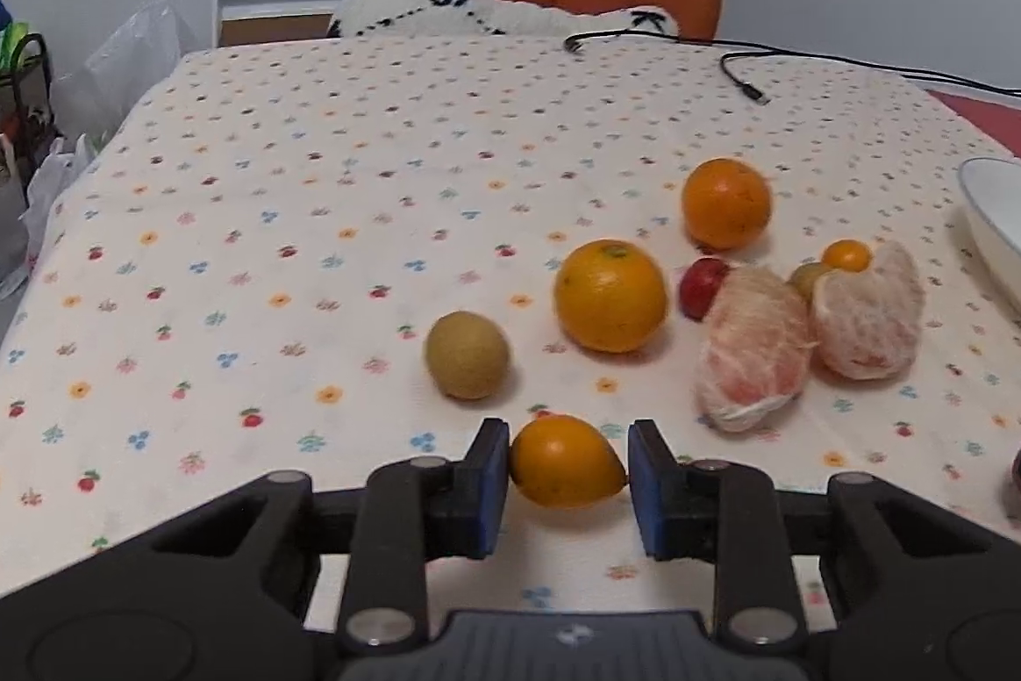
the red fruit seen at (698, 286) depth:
24.2 cm
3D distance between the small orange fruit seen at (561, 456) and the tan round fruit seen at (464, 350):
5.6 cm
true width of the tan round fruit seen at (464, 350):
2.6 cm
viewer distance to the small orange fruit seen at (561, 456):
14.6 cm
